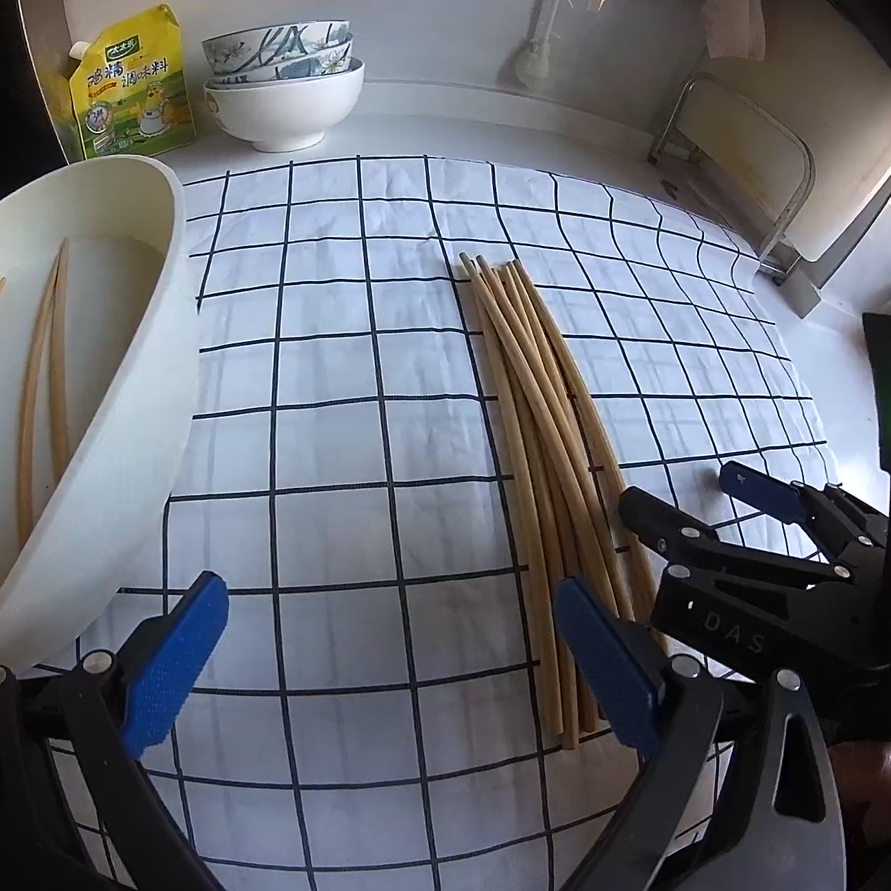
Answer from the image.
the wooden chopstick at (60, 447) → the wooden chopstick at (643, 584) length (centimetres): 25.2
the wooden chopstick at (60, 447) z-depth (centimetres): 13.4
